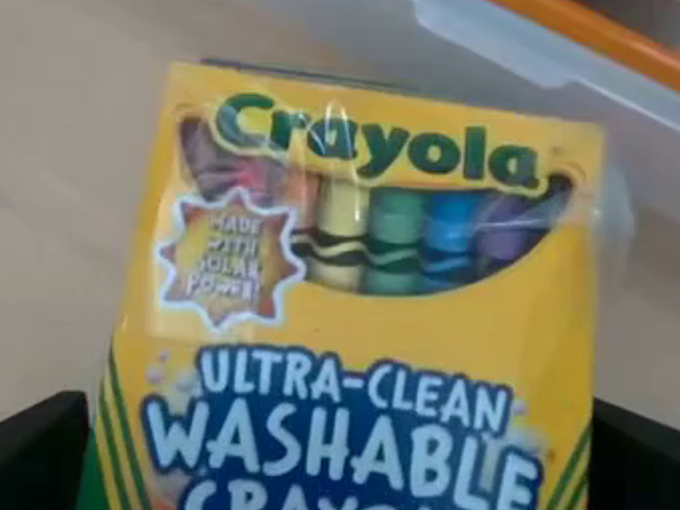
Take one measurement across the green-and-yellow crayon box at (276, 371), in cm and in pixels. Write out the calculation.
Physical size: about 6.9 cm
Endpoints: (107, 362), (590, 388)
Size in the image = sqrt((590 - 107)^2 + (388 - 362)^2) = 484 px
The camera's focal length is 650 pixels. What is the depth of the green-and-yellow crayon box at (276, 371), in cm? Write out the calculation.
Depth = focal length * physical size / size in the image = 650 * 6.9 / 484 = 9.3 cm
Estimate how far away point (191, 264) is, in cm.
9.5
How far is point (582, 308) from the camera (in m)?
0.096
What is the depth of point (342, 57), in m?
0.145
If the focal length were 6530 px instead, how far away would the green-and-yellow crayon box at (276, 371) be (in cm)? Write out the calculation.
Depth = focal length * physical size / size in the image = 6530 * 6.9 / 484 = 93.1 cm
